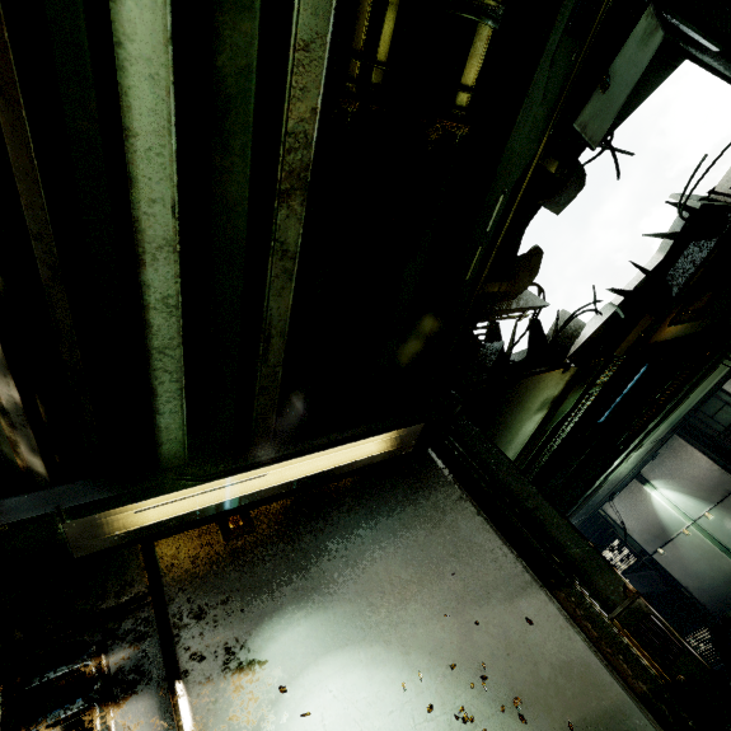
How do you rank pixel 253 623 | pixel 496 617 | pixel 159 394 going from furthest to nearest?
pixel 496 617 → pixel 253 623 → pixel 159 394

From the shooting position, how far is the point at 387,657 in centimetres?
154

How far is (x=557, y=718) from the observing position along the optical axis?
152cm

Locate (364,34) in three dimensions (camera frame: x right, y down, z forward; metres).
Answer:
(-0.01, -0.84, 1.07)

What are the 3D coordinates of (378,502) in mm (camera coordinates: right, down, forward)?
(63, 725, 2112)

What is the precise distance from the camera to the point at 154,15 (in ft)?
2.62

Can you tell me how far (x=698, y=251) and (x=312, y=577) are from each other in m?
4.86

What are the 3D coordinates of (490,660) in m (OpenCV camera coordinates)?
(0.51, 1.21, 1.63)

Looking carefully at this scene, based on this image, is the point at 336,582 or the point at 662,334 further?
the point at 662,334

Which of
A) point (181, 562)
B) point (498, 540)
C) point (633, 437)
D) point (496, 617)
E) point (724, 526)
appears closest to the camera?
point (181, 562)

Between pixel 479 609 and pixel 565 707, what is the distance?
43 centimetres

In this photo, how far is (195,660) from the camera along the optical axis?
1.39m

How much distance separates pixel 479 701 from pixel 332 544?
32.1 inches

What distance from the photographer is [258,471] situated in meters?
1.79

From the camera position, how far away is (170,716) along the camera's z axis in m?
1.24

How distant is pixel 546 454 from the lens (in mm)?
5856

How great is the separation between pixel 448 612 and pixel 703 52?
132 inches

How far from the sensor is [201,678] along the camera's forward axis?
53.3 inches

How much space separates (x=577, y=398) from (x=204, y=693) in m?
4.82

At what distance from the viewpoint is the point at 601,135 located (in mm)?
2305

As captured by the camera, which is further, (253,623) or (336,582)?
(336,582)

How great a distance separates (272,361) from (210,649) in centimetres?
107
